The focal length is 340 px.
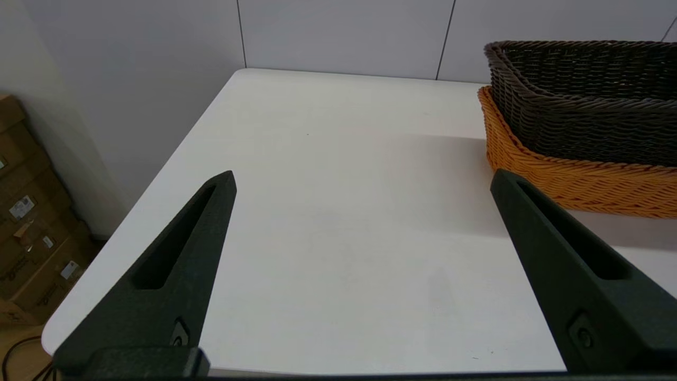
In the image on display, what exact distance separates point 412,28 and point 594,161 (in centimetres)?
41.2

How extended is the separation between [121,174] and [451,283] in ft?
3.02

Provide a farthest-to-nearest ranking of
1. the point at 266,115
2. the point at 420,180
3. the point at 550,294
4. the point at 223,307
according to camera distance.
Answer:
the point at 266,115 > the point at 420,180 > the point at 223,307 > the point at 550,294

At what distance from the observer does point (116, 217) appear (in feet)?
3.49

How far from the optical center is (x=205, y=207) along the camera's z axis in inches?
3.82

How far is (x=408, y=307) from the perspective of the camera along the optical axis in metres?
0.31

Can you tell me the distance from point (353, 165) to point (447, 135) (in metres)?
0.18

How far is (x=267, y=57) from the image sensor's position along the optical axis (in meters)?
0.68

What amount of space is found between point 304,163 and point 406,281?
0.21m

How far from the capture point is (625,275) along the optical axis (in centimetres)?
7.6

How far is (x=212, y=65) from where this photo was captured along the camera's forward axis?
0.69 meters

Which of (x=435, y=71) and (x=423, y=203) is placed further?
(x=435, y=71)

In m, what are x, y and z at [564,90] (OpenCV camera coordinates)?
(0.318, -0.151, 0.489)

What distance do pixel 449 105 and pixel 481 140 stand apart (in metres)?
0.12

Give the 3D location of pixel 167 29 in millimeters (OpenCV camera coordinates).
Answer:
(-337, -318, 648)

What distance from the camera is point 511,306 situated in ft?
1.04

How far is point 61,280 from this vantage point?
3.412ft

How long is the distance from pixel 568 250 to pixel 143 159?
0.97 metres

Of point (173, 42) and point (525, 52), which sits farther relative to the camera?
point (173, 42)

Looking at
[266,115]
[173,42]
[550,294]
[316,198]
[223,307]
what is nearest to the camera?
[550,294]

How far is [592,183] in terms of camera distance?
36.4cm

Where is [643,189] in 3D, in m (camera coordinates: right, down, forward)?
(0.327, -0.006, 0.368)
